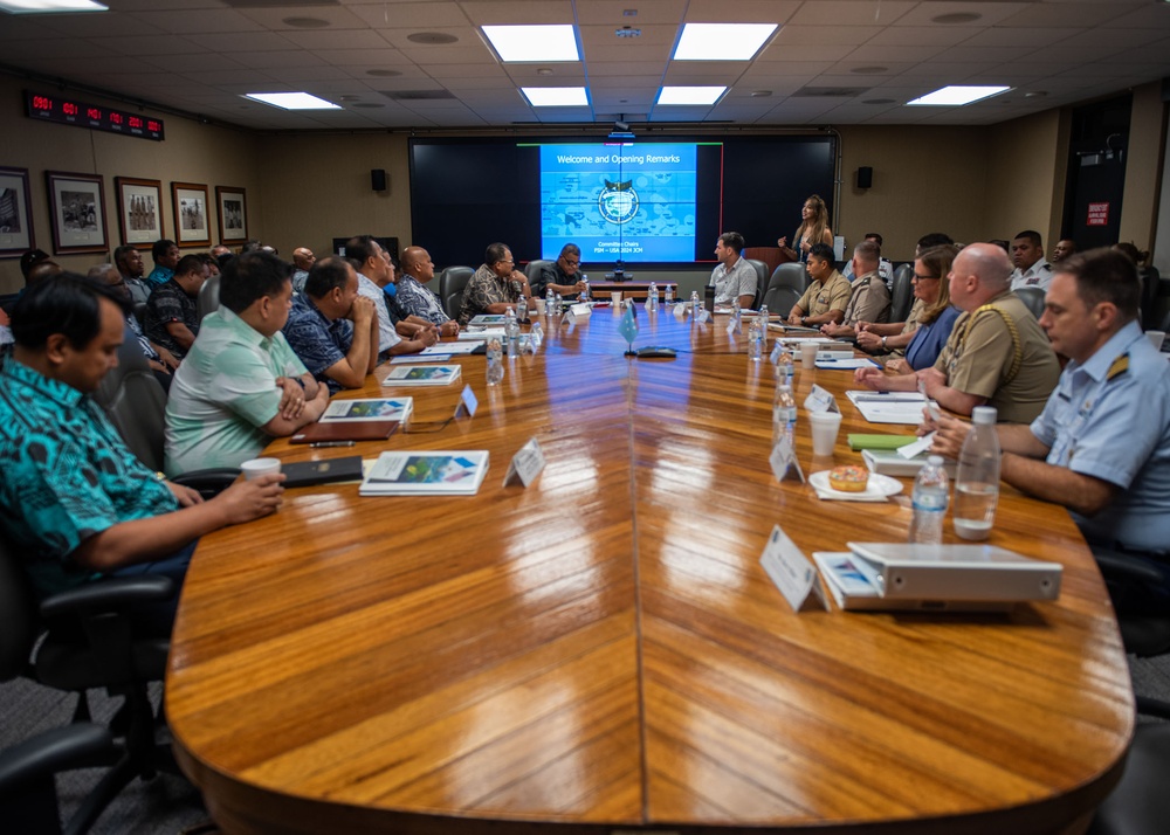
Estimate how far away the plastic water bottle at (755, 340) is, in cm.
398.3
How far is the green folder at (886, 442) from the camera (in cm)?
225.8
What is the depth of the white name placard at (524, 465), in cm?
198.2
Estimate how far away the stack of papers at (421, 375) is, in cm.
347.5
